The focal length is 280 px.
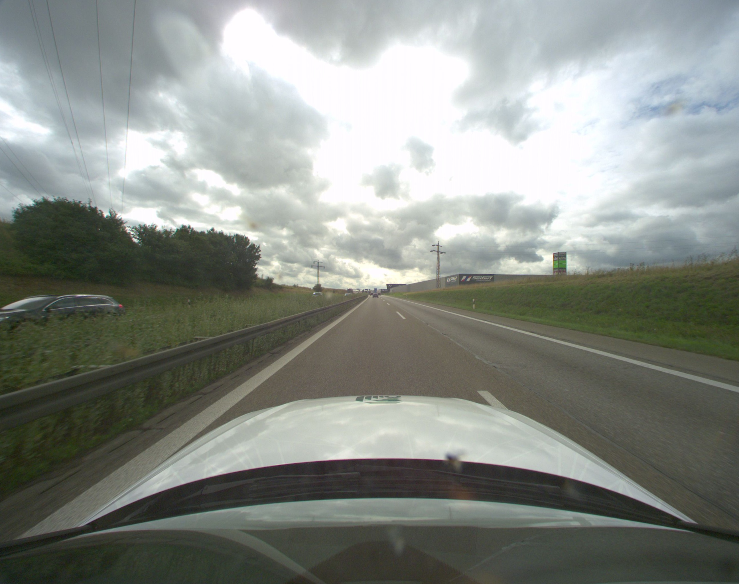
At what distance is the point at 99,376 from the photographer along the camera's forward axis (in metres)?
2.94

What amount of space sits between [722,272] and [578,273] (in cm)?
969

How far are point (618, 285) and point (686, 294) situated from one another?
3.67m

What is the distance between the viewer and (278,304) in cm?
1010

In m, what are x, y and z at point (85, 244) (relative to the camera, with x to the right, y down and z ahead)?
(-21.83, -3.42, 20.84)

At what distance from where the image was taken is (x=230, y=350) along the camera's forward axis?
17.9 feet

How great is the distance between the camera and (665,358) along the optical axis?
606 cm

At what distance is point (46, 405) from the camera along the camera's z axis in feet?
8.17

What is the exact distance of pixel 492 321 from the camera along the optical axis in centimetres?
1428

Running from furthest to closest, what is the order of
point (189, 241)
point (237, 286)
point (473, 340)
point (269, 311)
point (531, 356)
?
point (237, 286) > point (189, 241) > point (269, 311) > point (473, 340) > point (531, 356)

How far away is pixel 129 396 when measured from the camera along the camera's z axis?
3.33 m

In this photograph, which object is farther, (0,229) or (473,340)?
(0,229)

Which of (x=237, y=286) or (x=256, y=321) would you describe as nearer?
(x=256, y=321)

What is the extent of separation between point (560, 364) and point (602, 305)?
10948mm

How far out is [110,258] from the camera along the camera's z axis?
21.5 m

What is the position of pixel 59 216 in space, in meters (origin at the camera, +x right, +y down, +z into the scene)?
(-23.69, -5.46, 20.77)

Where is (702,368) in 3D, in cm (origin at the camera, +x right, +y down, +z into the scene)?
(621, 146, 524)

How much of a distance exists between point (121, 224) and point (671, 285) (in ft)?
122

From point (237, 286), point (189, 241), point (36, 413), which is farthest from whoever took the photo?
point (237, 286)

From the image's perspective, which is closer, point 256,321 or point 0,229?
point 256,321

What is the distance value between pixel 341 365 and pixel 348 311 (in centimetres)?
1679

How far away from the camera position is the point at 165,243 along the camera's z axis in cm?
2773

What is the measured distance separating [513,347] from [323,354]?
16.5 feet
